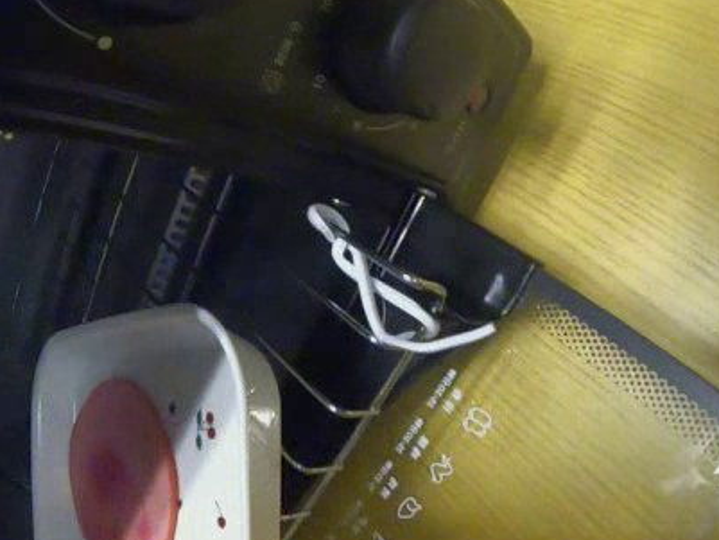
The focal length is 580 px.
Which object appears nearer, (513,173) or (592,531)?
(592,531)

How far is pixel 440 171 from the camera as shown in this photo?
0.558 feet

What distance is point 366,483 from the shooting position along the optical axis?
195 mm

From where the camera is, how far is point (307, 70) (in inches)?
4.62

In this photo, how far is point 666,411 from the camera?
14.5 centimetres

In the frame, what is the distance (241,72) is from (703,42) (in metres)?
0.154

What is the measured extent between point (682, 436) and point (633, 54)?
0.457 ft

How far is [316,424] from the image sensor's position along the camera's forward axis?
0.174 metres

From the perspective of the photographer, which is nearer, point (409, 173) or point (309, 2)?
point (309, 2)

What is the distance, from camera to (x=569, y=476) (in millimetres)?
157

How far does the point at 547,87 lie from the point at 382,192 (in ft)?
0.276

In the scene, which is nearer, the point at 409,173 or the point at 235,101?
the point at 235,101

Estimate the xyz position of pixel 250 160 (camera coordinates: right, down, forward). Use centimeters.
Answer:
(-2.3, -2.8, 12.3)

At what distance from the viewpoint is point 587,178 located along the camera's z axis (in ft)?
0.574

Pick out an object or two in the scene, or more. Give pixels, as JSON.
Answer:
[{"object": "white square dish", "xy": [219, 395]}, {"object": "white cord", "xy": [384, 296]}, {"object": "wire rack", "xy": [336, 395]}, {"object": "glass door", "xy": [578, 485]}]

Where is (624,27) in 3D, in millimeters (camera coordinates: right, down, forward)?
(97, -100, 171)

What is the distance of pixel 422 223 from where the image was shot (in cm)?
16.9

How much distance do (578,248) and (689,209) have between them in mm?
40
